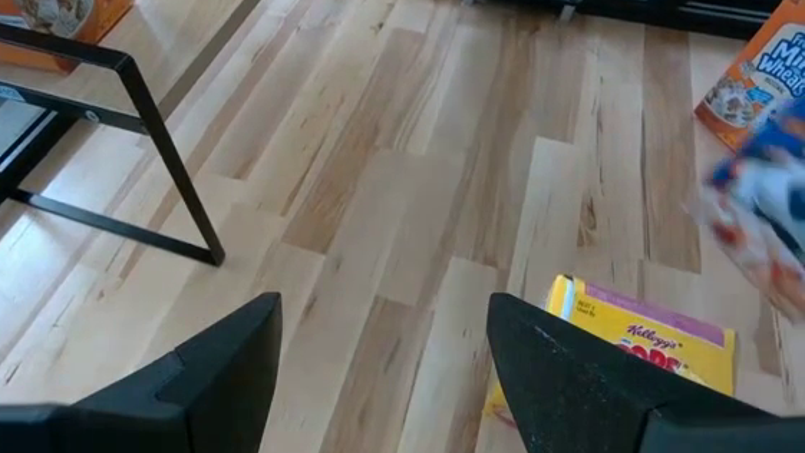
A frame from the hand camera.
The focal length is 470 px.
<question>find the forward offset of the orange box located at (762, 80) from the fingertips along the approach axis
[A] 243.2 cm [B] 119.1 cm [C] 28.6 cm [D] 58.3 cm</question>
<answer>C</answer>
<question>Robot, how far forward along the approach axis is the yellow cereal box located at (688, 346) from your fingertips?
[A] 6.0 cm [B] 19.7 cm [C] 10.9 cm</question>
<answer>A</answer>
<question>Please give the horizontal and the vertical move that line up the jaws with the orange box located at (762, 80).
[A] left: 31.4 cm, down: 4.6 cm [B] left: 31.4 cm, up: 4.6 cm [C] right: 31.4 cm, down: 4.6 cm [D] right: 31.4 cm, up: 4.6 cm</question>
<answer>D</answer>
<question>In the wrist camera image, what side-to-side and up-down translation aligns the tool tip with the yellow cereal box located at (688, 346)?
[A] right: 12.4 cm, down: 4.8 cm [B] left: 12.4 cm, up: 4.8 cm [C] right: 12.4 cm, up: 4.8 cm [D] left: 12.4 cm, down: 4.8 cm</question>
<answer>A</answer>
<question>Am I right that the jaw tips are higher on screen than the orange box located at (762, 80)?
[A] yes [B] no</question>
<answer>B</answer>
